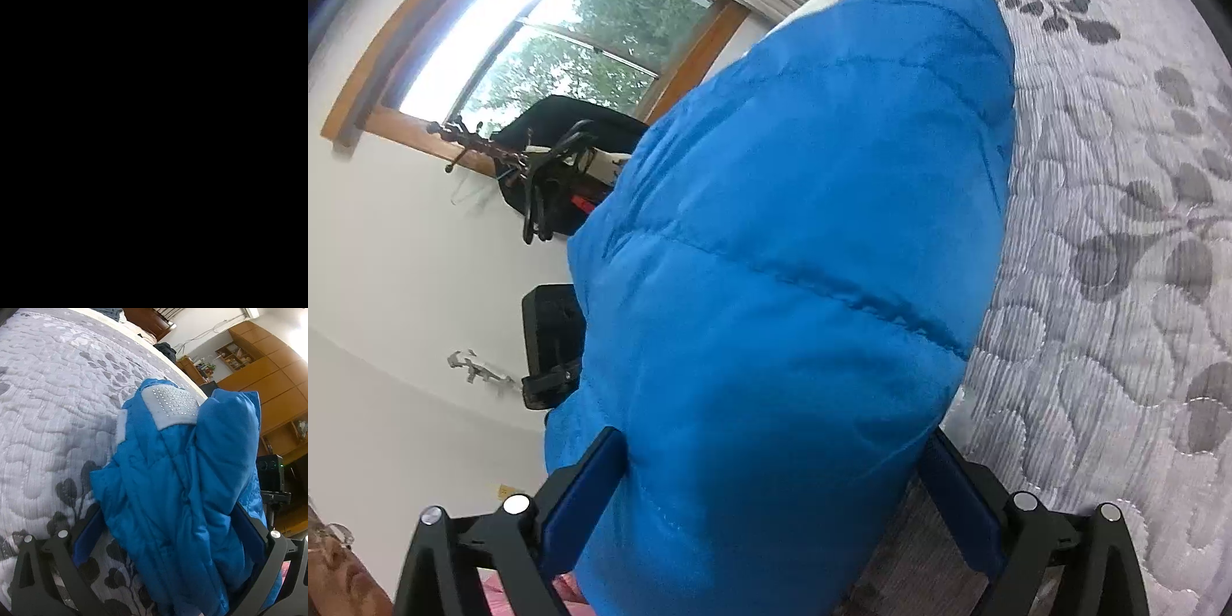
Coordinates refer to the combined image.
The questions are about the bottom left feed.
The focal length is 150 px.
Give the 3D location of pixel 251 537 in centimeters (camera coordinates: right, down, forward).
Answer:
(6.0, 4.8, 6.6)

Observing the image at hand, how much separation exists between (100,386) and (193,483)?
0.175 metres

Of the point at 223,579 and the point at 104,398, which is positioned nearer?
the point at 223,579

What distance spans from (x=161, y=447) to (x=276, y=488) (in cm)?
29.4

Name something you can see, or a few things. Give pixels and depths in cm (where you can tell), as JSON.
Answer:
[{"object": "studded light panel", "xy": [172, 405], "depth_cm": 9.3}, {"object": "blue padded jacket", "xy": [186, 488], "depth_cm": 8.3}, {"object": "quilted bedspread", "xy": [39, 421]}]

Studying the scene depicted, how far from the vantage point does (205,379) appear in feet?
6.836

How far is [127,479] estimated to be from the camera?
9.6 centimetres

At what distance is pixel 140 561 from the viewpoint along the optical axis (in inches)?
3.41

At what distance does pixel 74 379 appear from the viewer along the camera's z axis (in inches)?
5.47

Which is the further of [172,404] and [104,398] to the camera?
[104,398]

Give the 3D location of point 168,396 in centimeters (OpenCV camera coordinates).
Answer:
(0.9, -4.7, 9.6)

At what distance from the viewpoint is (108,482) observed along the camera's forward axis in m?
0.098

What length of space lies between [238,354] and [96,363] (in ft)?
10.846

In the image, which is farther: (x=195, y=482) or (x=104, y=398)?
(x=104, y=398)

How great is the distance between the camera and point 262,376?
1.368m

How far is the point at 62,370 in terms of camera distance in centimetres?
12.7

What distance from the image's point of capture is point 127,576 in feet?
0.315

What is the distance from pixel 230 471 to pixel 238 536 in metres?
0.050
